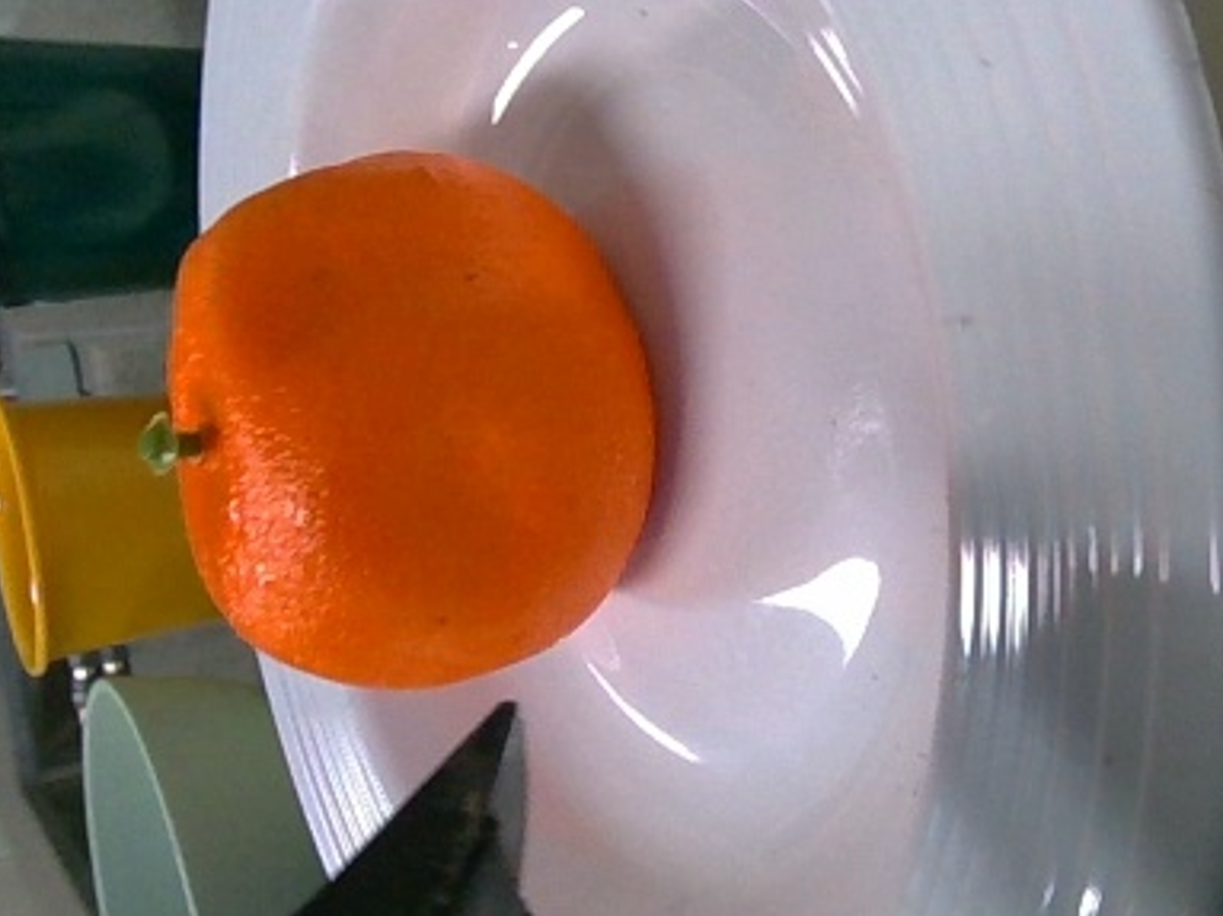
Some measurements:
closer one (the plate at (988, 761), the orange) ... the plate
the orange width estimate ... 6 cm
